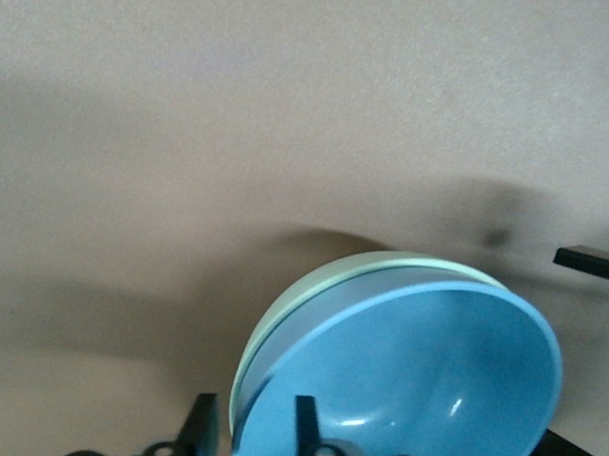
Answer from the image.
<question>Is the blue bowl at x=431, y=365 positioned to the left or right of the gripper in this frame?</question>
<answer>right</answer>
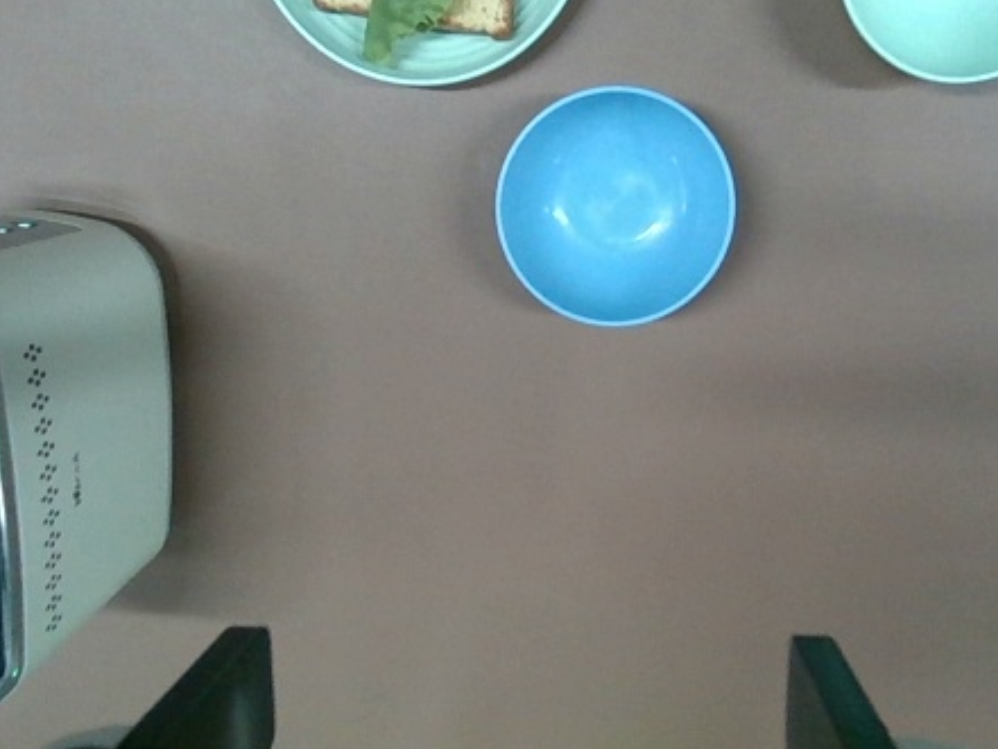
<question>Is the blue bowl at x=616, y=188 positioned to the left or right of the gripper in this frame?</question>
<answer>right</answer>
